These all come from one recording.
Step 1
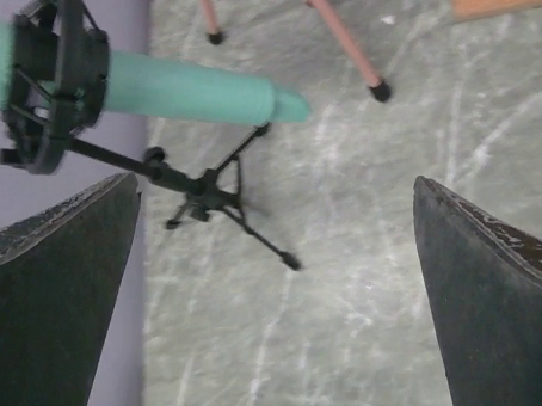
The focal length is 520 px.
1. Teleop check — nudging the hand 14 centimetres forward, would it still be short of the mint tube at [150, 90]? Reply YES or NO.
NO
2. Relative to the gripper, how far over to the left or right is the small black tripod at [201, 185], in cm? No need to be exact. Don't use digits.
eight centimetres left
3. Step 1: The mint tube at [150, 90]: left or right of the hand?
left
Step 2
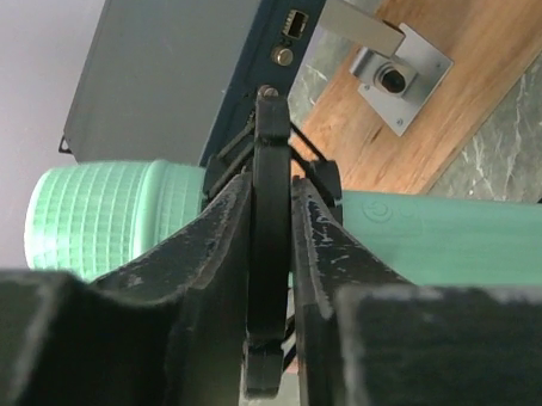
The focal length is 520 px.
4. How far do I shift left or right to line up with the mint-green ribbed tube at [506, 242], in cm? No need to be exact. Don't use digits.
eight centimetres right
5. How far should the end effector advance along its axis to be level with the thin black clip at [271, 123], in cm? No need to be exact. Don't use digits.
one centimetre
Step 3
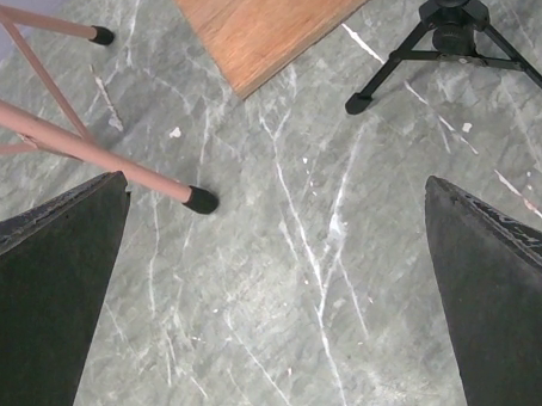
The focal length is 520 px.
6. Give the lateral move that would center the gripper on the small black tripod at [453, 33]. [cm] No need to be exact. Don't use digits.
ten centimetres right
